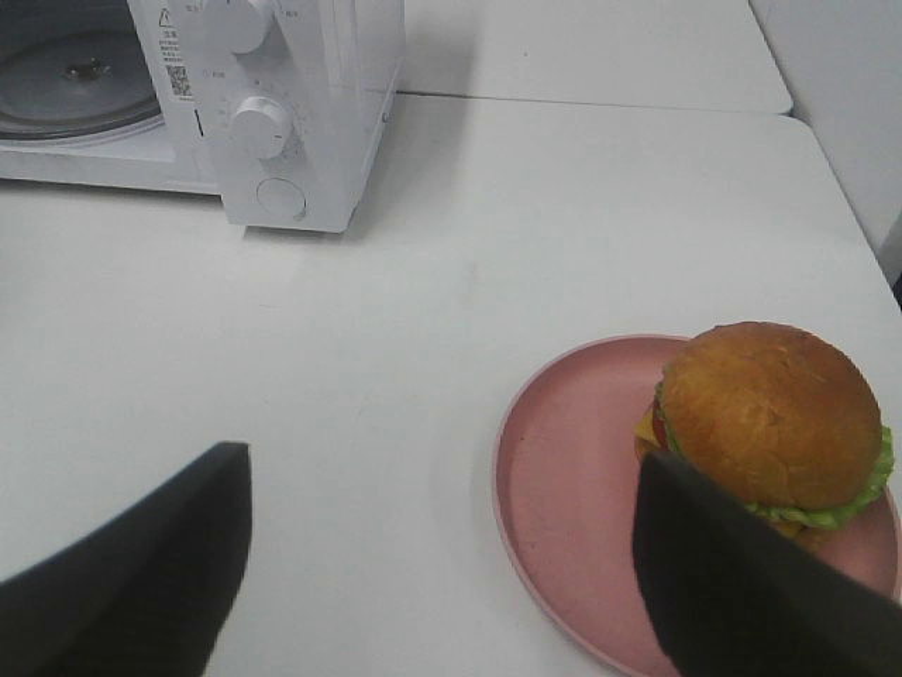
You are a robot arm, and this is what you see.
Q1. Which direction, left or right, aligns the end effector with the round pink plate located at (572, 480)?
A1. With the gripper as reference, the round pink plate located at (572, 480) sits to the right.

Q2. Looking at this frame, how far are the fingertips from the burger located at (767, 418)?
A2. From the end effector fingertips to the burger located at (767, 418) it is 21.8 cm.

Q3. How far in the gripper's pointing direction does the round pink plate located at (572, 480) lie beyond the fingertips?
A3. In the gripper's forward direction, the gap from the tips to the round pink plate located at (572, 480) measures 21.7 cm.

